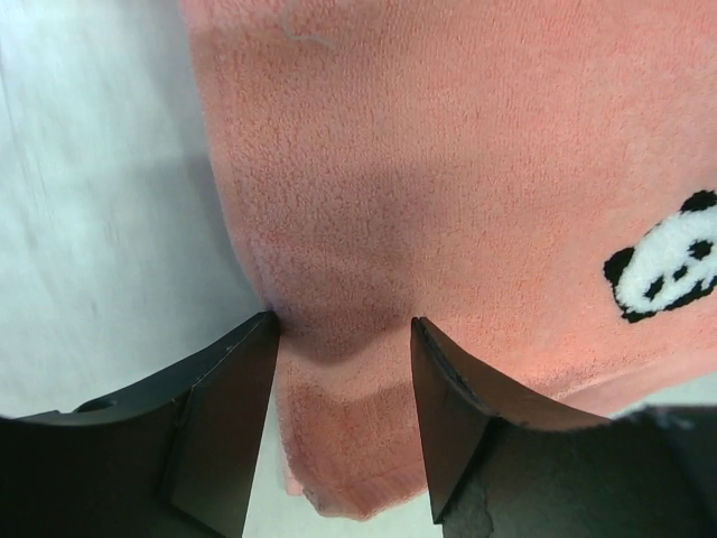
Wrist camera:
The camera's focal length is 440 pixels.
Could you tell me how far to the left or right the orange towel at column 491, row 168 is from the fingers (centimeters)?

Right 4.8 centimeters

How far from the camera would you say the panda is (centimeters)?

About 19.0 centimeters

How far past the fingertips, in the pointing direction, is the orange towel (centimeters)?

About 3.6 centimeters

The panda sideways from the fingers: how far (centimeters)?

Right 13.8 centimeters

